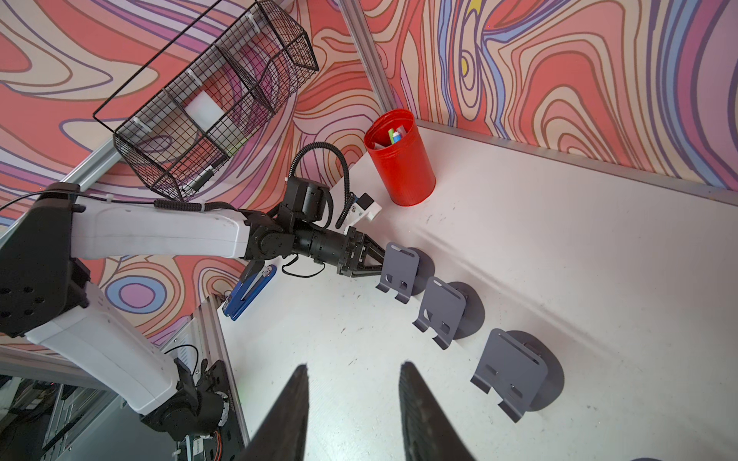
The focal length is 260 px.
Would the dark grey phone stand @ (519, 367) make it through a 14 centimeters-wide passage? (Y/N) Y
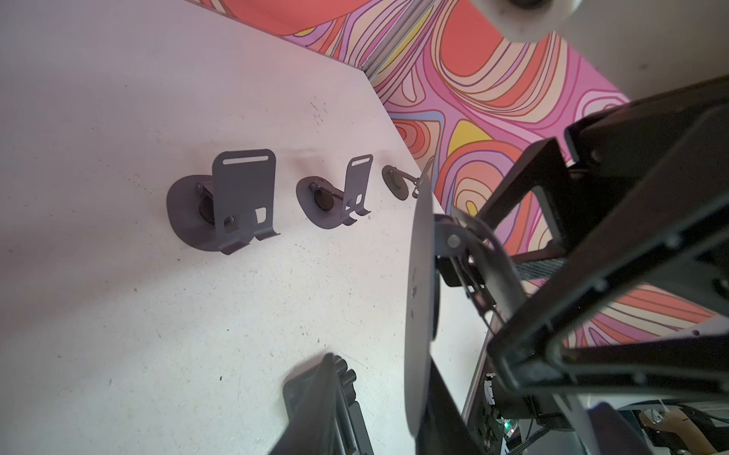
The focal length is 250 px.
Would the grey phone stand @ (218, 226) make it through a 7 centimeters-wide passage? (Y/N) N
